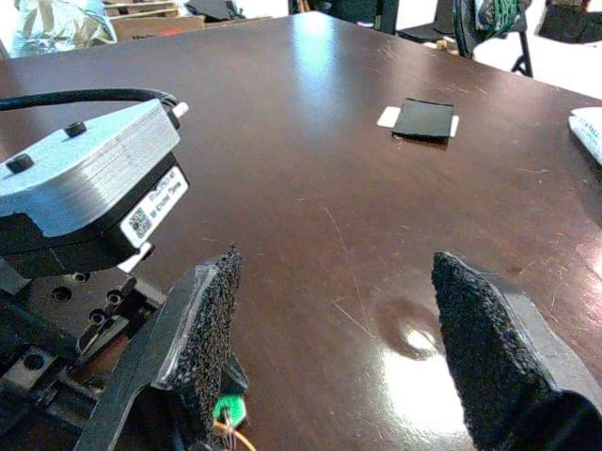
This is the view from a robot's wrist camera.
Question: Tell me the distance between the camera and the point at 239,135. Answer in meters. Roughly is fine.
Answer: About 0.41 meters.

Question: Compute the depth of the point at 538,329 in camera coordinates. Answer in meters. Roughly is fine.
Answer: About 0.07 meters.

Question: How far from the camera would you say the point at 483,352 is (meters)? Roughly is fine.
Answer: About 0.08 meters.

Question: Camera distance of the point at 108,227 (meters)? Roughly is fine.
Answer: About 0.10 meters.

Question: Tell me if the point at 439,218 is farther away than the point at 482,302. Yes or no?
Answer: Yes.

